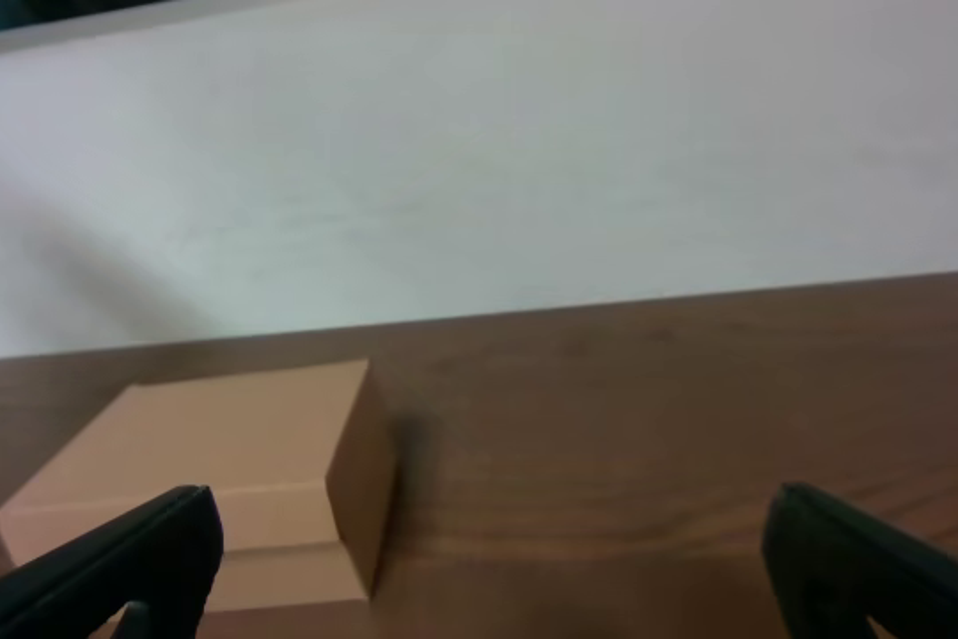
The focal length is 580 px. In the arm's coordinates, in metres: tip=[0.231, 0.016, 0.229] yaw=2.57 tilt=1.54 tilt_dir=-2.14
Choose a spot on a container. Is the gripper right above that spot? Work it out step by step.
Container: pixel (210, 465)
Spot straight below the gripper: below the image
Offset right in the image ≈ -0.188 m
Offset up in the image ≈ 0.193 m
Image right, in the arm's axes = (cos(yaw), sin(yaw)) = (cos(2.57), sin(2.57)) = (-0.841, 0.541)
Image up, in the arm's axes = (-sin(yaw), cos(yaw)) = (-0.541, -0.841)
Move = offset right * image right + offset up * image up = -0.188 * (-0.841, 0.541) + 0.193 * (-0.541, -0.841) = (0.054, -0.264) m
Target = tip + move = (0.231, 0.016) + (0.054, -0.264) = (0.285, -0.248) m
Distance to move = sqrt(0.054^2 + (-0.264)^2) = 0.269 m
Lined up (within 0.02 m)? 0.269 >= 0.02, so no
